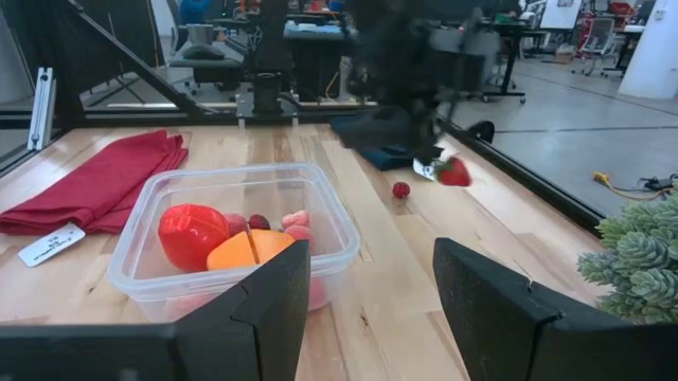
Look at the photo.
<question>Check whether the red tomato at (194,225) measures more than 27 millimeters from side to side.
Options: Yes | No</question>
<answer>Yes</answer>
